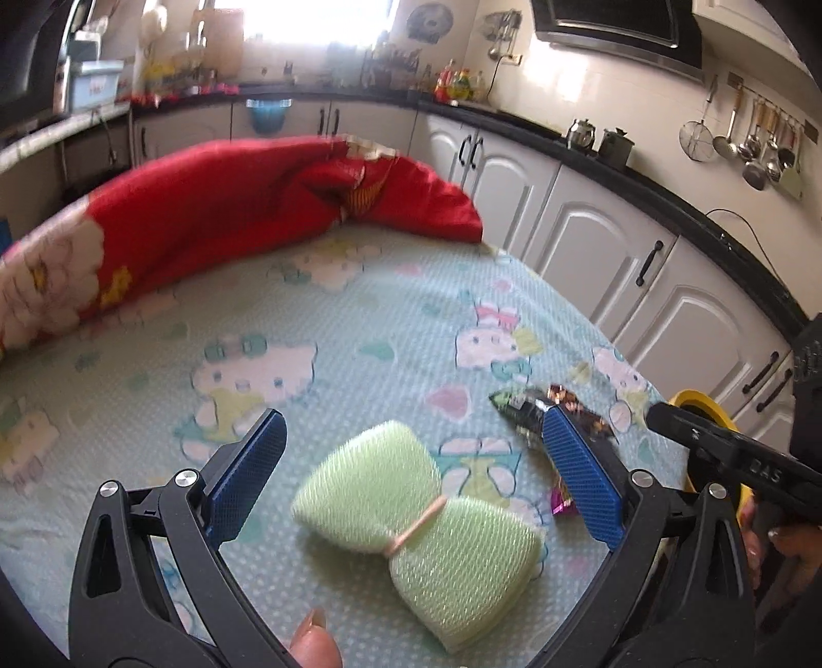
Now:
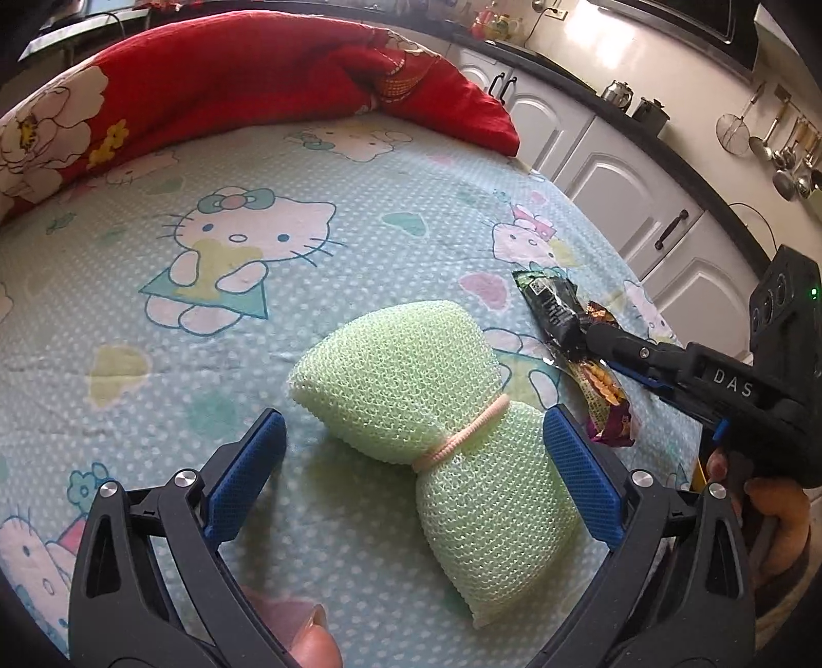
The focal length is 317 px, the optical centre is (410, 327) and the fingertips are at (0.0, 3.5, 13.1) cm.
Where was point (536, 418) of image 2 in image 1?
[470, 509]
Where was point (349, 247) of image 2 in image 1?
[331, 385]
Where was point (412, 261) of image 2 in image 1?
[384, 389]
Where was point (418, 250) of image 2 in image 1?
[389, 377]
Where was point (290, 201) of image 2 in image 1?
[279, 344]
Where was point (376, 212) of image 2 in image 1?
[351, 345]
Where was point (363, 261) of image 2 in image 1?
[343, 396]
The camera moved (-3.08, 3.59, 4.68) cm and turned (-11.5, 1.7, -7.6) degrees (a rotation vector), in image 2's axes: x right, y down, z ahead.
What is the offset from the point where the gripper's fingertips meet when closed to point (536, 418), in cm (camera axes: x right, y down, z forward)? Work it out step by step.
Same point in image 1: (470, 509)
Lens distortion: noticeable, but triangulation still works here
With the camera's turn undone = (470, 509) rotated by (11.5, -1.7, 7.6) degrees = (437, 437)
Parallax in x = 437 - 536 = -99 px
Pixels from centre = 437 - 410 = 27 px
Depth = (focal length * move right - pixels from centre * move ahead) / parallax = (317 * (-3.08) - 27 * 4.68) / (-99) = (-976.36 - 126.36) / (-99) = -1102.72 / (-99) = 11.1 cm
Right of the camera ~ 4.8 cm
Down from the camera ~ 3.5 cm
From the fingertips = (right, down, depth) - fingertips = (4.8, 3.5, 11.1) - (0.0, 3.5, 13.1) = (4.8, 0.0, -2.0) cm
Would the fingertips close on that exact spot? maybe
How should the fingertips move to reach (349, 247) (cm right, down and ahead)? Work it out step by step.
Same point in image 1: (331, 385)
Lens distortion: too large to triangulate
Depth by eye ~ 17.9 cm
Right of the camera ~ -3.6 cm
Down from the camera ~ -4.7 cm
From the fingertips = (right, down, depth) - fingertips = (-3.6, -4.7, 17.9) - (0.0, 3.5, 13.1) = (-3.6, -8.2, 4.8) cm
Would the fingertips close on that exact spot? no
